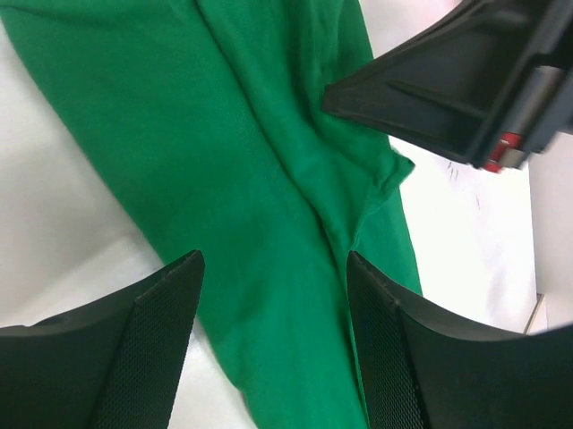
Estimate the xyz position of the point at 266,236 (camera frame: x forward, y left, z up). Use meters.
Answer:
(0.209, 0.012, -0.011)

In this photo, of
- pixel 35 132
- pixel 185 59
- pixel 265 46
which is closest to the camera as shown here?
pixel 35 132

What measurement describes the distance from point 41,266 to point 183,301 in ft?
0.214

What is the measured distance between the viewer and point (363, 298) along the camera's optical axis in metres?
0.116

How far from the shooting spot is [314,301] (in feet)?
0.790

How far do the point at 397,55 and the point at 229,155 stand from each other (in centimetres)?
9.6

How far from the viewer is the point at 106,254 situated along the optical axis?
0.511ft

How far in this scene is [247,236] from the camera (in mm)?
201

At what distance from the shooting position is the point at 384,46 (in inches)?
11.53

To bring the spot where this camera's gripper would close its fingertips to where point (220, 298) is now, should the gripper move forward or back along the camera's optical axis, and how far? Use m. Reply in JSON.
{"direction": "forward", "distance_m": 0.040}

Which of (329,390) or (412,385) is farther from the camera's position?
(329,390)

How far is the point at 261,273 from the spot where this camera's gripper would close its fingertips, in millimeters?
62

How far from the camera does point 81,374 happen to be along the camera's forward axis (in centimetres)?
6.3

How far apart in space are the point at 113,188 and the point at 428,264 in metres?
0.317

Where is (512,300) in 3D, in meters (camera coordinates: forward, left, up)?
(0.586, -0.381, -0.140)

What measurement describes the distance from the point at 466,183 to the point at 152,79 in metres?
0.387

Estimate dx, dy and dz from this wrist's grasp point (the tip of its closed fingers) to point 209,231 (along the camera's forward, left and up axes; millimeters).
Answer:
(35, 34, 9)

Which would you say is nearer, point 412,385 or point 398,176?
point 412,385

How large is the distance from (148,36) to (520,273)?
2.213 feet

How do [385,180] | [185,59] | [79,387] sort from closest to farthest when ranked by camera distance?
[79,387] → [185,59] → [385,180]

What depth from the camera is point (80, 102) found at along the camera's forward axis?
14.1 centimetres

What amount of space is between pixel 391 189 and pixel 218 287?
0.473 ft

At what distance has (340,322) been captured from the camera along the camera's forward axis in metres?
0.259

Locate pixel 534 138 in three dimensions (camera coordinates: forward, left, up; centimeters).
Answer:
(15.2, -10.9, 3.5)

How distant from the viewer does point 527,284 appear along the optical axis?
25.52 inches

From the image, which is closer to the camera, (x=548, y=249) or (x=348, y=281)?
(x=348, y=281)

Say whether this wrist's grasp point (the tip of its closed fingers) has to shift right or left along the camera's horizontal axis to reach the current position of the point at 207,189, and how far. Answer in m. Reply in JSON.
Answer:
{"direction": "left", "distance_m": 0.035}
